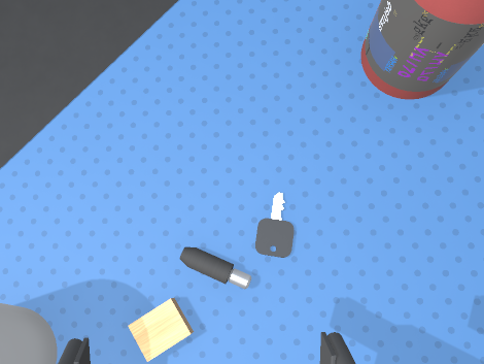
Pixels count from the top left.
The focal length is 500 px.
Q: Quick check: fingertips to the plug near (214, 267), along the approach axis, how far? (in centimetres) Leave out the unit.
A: 14
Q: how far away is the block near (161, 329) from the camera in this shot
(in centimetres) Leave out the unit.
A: 31
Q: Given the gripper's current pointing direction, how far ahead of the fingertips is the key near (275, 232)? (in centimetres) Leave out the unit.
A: 16
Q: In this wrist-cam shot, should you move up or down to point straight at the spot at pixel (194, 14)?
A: up
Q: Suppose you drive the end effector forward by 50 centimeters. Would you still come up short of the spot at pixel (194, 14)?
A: no
